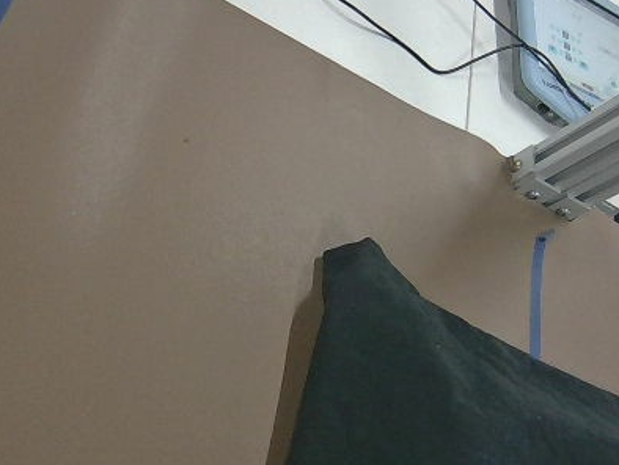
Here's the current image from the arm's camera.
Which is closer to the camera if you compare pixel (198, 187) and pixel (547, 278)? Pixel (198, 187)
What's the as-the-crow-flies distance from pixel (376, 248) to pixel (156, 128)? 0.154 m
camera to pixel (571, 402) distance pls 0.504 m
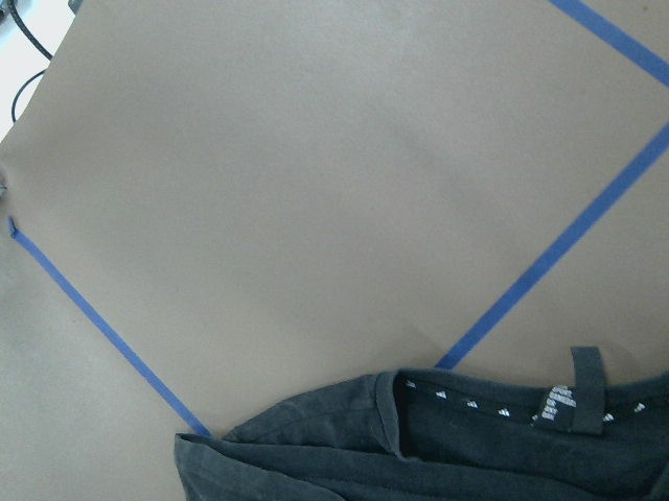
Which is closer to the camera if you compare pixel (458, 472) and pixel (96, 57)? Pixel (458, 472)
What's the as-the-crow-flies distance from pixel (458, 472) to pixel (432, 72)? 0.264 m
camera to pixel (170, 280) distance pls 0.383 m
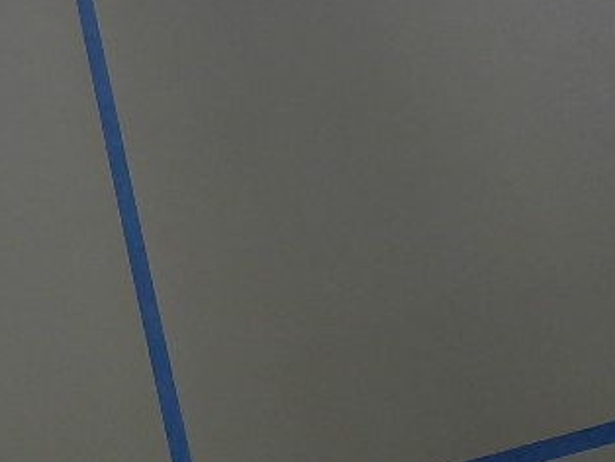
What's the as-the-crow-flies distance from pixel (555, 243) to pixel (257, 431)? 0.185 m
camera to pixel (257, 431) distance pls 0.470 m
